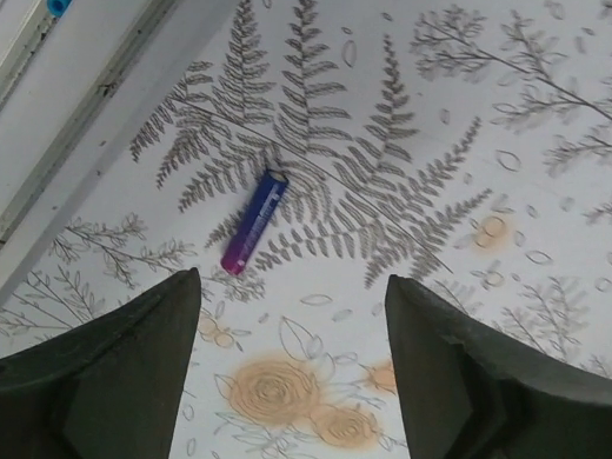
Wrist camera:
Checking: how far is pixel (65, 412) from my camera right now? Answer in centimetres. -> roughly 6.8cm
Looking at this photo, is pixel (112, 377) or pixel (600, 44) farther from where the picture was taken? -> pixel (600, 44)
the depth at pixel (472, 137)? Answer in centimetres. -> roughly 17.8cm
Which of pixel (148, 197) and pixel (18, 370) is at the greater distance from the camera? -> pixel (148, 197)
